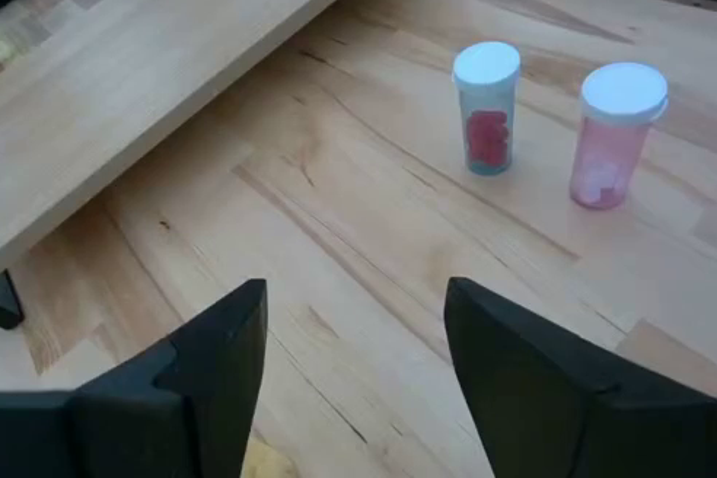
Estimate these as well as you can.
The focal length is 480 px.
Scanning the image from right to left, is the teal bottle at (484, 105) passed before the pink bottle at (615, 133)?

No.

If you cropped inward from the right edge of this photo, which would be cut off first, the teal bottle at (484, 105) or the pink bottle at (615, 133)?

The pink bottle.

